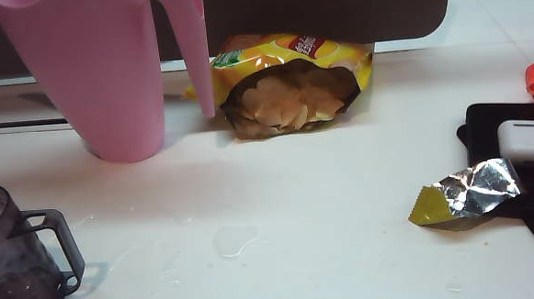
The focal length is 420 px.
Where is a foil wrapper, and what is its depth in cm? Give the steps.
Location: (456, 204)
Edge pixels: (452, 174), (476, 225)
Size in pixels = √((476 - 452)² + (225 - 174)²) = 56 px
Actual size ≈ 4.7 cm
Depth = focal length · actual size / size in pixels = 420 · 4.7 / 56 = 35.2 cm
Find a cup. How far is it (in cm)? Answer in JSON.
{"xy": [17, 285], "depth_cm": 30.4}
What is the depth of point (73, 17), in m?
0.352
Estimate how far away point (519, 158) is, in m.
0.363
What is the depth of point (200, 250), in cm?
36.7
